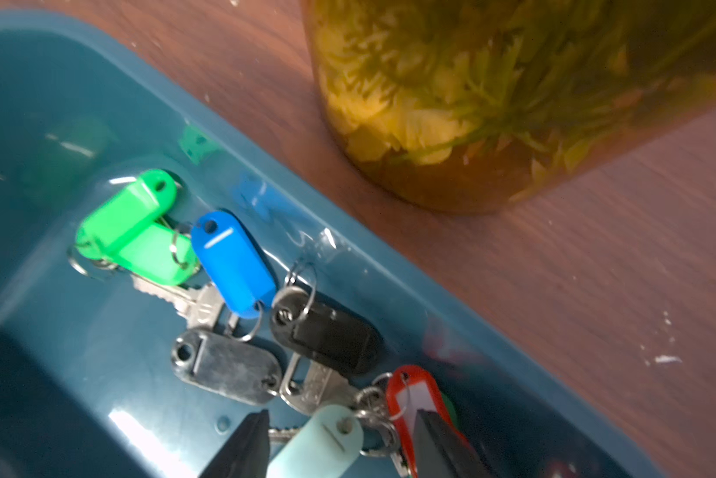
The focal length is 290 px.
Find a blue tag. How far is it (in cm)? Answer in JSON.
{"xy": [232, 263], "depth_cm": 12.4}
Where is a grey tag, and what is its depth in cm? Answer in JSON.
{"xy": [224, 362], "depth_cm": 12.3}
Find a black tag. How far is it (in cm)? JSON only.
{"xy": [327, 335], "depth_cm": 12.4}
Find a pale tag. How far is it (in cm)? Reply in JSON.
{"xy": [314, 458], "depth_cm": 11.6}
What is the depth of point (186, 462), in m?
0.122
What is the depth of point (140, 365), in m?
0.128
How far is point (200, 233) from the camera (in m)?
0.126
